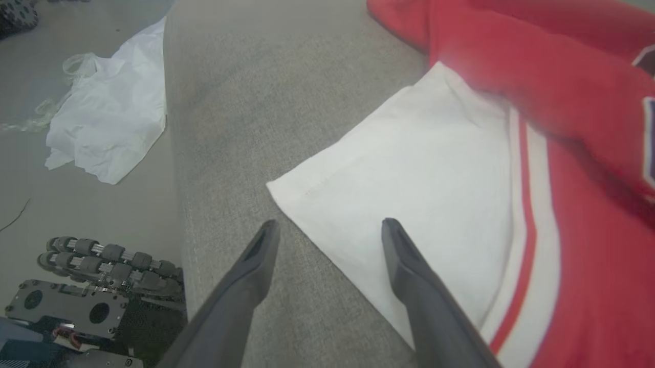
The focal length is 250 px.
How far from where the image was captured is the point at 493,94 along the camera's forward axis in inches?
5.56

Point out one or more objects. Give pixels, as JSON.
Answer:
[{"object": "white sheet", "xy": [108, 117]}]
